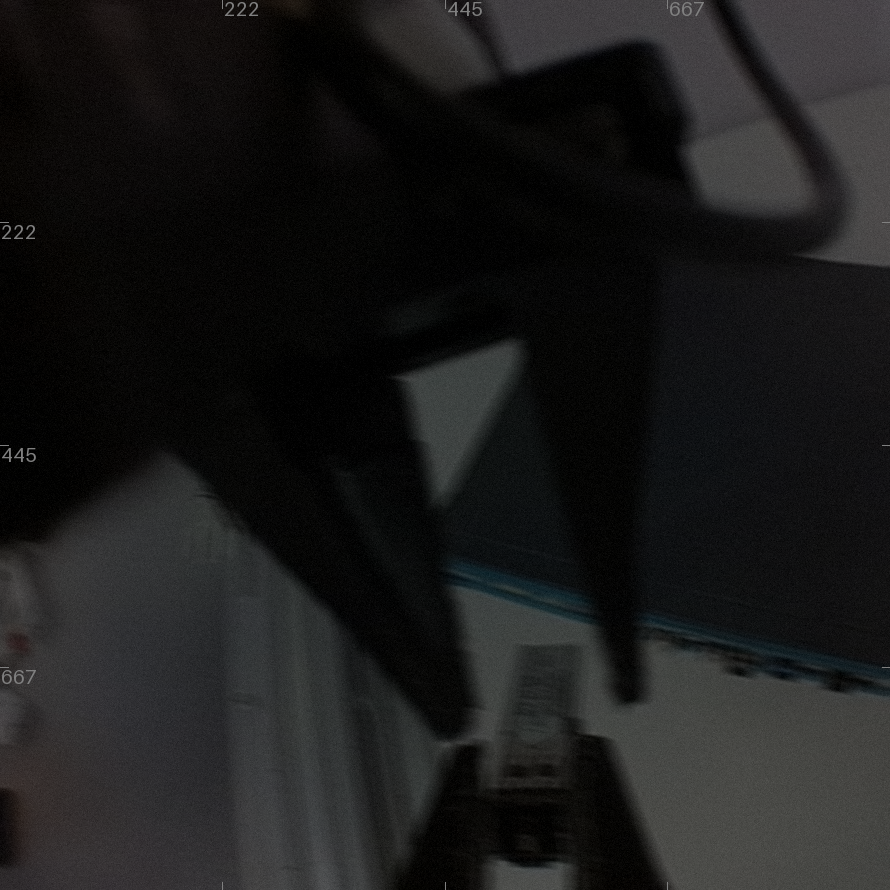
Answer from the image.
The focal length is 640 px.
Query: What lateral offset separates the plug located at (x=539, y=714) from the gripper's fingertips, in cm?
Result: Right 0.3 cm.
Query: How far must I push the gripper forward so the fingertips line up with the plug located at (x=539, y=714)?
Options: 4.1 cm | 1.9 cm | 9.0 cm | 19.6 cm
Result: 1.9 cm
